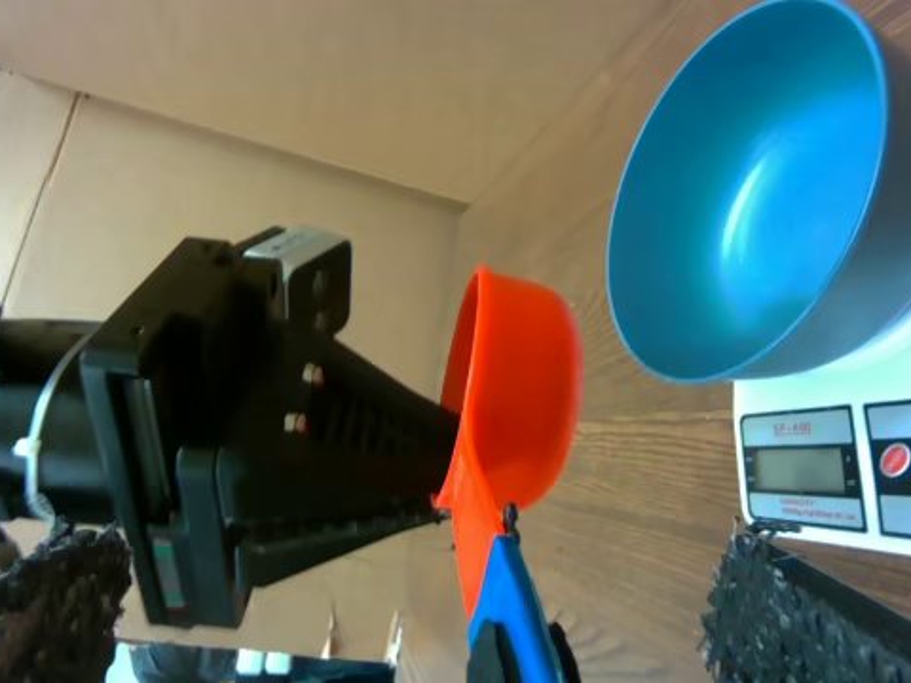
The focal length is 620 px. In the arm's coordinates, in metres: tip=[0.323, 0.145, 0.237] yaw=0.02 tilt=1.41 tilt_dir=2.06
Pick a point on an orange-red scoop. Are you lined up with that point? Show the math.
Orange-red scoop: pixel (519, 380)
Spot straight below the gripper: (476, 571)
Offset right in the picture ≈ -0.011 m, ignoring height (the point only appears right of the landing spot because of the viewpoint)
Offset up in the picture ≈ 0.047 m
Picture right, in the arm's axes = (cos(yaw), sin(yaw)) = (cos(0.02), sin(0.02)) = (1.000, 0.020)
Picture up, in the arm's axes = (-sin(yaw), cos(yaw)) = (-0.020, 1.000)
Move = offset right × picture right + offset up × picture up = -0.011 × (1.000, 0.020) + 0.047 × (-0.020, 1.000) = (-0.012, 0.047) m
New position = tip + move = (0.323, 0.145) + (-0.012, 0.047) = (0.311, 0.192) m
Length of the move = √((-0.012)² + 0.047²) = 0.049 m
Lined up (within 0.02 m)? 0.049 ≥ 0.02, so no
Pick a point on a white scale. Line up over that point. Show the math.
White scale: pixel (889, 465)
Spot straight below the gripper: (476, 571)
Offset right in the picture ≈ -0.068 m, ignoring height (the point only appears right of the landing spot because of the viewpoint)
Offset up in the picture ≈ 0.086 m
Picture right, in the arm's axes = (cos(yaw), sin(yaw)) = (cos(0.02), sin(0.02)) = (1.000, 0.020)
Picture up, in the arm's axes = (-sin(yaw), cos(yaw)) = (-0.020, 1.000)
Move = offset right × picture right + offset up × picture up = -0.068 × (1.000, 0.020) + 0.086 × (-0.020, 1.000) = (-0.070, 0.085) m
New position = tip + move = (0.323, 0.145) + (-0.070, 0.085) = (0.253, 0.230) m
Length of the move = √((-0.070)² + 0.085²) = 0.110 m
Lined up already (within 0.02 m)? 0.110 ≥ 0.02, so no
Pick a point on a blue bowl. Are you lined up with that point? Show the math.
Blue bowl: pixel (758, 190)
Spot straight below the gripper: (476, 571)
Offset right in the picture ≈ -0.050 m, ignoring height (the point only appears right of the landing spot because of the viewpoint)
Offset up in the picture ≈ 0.233 m
Picture right, in the arm's axes = (cos(yaw), sin(yaw)) = (cos(0.02), sin(0.02)) = (1.000, 0.020)
Picture up, in the arm's axes = (-sin(yaw), cos(yaw)) = (-0.020, 1.000)
Move = offset right × picture right + offset up × picture up = -0.050 × (1.000, 0.020) + 0.233 × (-0.020, 1.000) = (-0.055, 0.232) m
New position = tip + move = (0.323, 0.145) + (-0.055, 0.232) = (0.268, 0.377) m
Length of the move = √((-0.055)² + 0.232²) = 0.238 m
Lined up (within 0.02 m)? 0.238 ≥ 0.02, so no
